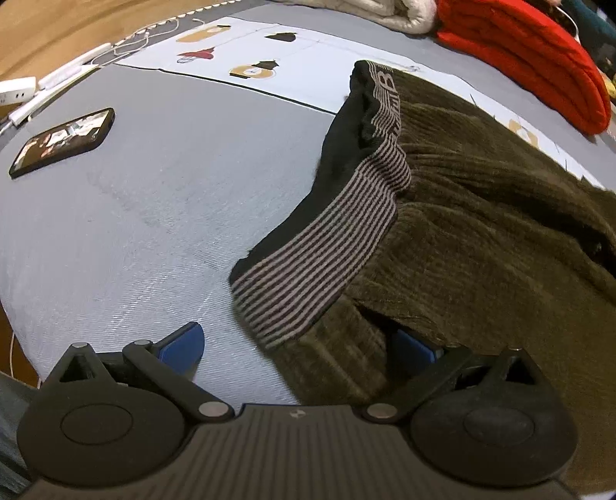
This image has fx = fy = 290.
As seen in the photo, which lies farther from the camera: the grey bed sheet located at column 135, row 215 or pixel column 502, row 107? pixel column 502, row 107
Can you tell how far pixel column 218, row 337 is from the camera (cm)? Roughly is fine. 15 centimetres
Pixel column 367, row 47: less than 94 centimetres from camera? yes
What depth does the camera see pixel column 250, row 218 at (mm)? 196 millimetres
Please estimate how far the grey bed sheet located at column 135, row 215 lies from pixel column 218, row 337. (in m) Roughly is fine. 0.12 metres
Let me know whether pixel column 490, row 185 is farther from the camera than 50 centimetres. no
